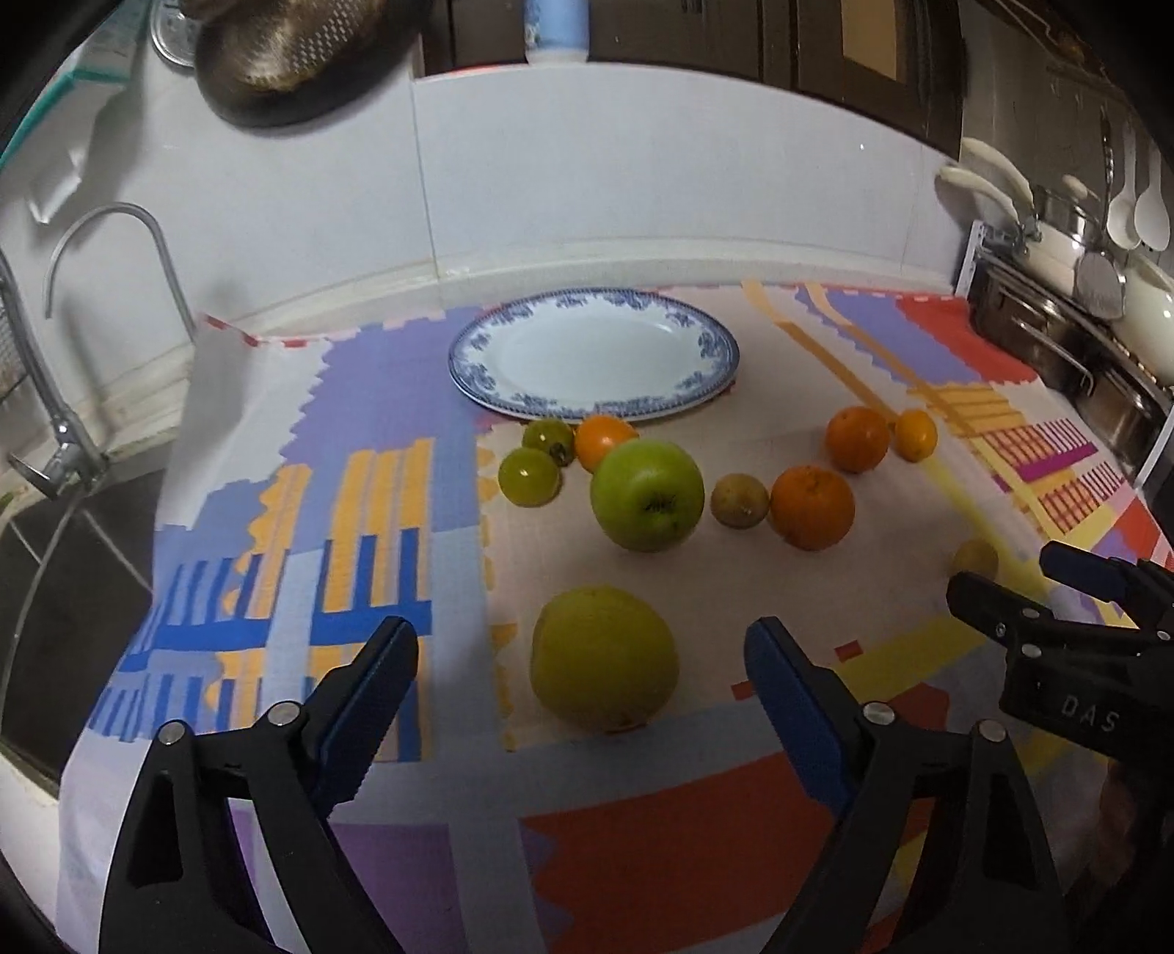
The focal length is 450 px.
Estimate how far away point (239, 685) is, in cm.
15.2
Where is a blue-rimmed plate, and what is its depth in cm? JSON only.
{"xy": [592, 352], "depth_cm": 33.4}
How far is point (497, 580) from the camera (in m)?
0.196
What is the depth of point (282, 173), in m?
0.261
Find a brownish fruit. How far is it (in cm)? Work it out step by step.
Position in the image: (740, 500)
Edges: (739, 473), (739, 529)
Span in pixels = 529 - 473 = 56 px
Actual span ~ 2.6 cm
Depth = focal length * actual span / span in pixels = 450 * 2.6 / 56 = 20.9 cm
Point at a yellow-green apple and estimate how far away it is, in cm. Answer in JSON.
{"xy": [602, 658], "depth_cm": 12.3}
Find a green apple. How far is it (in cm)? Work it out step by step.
Position in the image: (647, 494)
Edges: (589, 495), (705, 495)
Span in pixels = 705 - 589 = 116 px
Actual span ~ 4.9 cm
Depth = focal length * actual span / span in pixels = 450 * 4.9 / 116 = 19.0 cm
